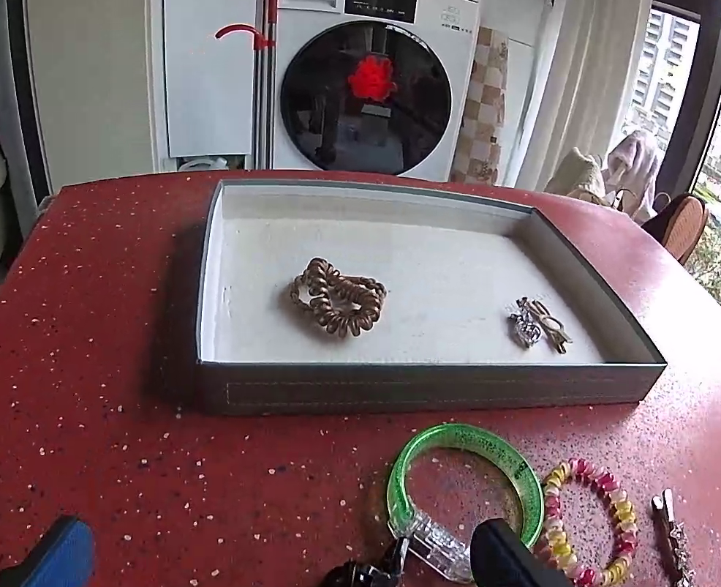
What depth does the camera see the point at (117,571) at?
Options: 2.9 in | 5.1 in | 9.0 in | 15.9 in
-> 5.1 in
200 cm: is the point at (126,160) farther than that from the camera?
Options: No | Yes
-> No
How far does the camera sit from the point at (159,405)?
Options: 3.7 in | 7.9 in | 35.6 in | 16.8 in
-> 7.9 in
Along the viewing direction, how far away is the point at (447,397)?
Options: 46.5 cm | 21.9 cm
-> 21.9 cm
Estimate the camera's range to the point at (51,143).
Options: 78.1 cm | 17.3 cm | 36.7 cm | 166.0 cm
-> 78.1 cm
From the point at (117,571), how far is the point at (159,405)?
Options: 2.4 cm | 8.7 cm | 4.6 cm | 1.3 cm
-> 8.7 cm
